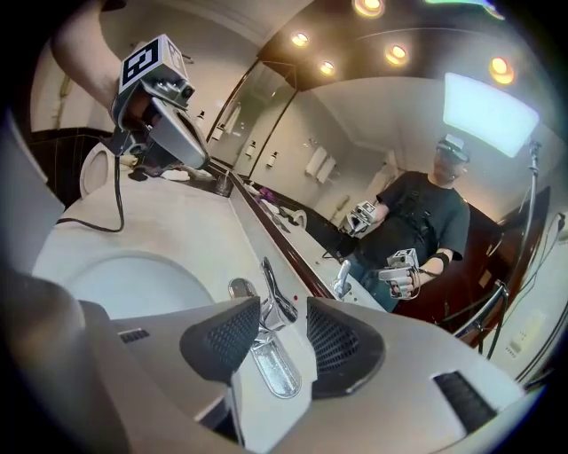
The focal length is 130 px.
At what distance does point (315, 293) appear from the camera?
0.25 metres

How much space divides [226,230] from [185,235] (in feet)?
0.55

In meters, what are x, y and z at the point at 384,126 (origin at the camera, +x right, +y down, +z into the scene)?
(1.108, -1.149, 1.071)

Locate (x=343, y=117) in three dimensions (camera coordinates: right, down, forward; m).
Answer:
(0.758, -1.451, 1.361)

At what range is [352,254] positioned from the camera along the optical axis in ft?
2.58

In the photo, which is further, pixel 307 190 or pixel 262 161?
pixel 307 190

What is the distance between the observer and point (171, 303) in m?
0.18

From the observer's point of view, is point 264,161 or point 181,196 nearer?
point 181,196

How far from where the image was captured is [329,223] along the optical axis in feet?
6.11

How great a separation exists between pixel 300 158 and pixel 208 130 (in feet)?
3.34

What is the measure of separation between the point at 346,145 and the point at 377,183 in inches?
27.68

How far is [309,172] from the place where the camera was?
160.6 centimetres

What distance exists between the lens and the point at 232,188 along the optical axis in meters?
0.82

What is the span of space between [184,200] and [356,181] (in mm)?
1879

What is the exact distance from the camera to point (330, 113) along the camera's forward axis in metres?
1.30

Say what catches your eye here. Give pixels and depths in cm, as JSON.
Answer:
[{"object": "faucet", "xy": [273, 301], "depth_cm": 17.6}]

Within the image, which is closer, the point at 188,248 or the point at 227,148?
the point at 188,248

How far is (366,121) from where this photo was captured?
1227mm
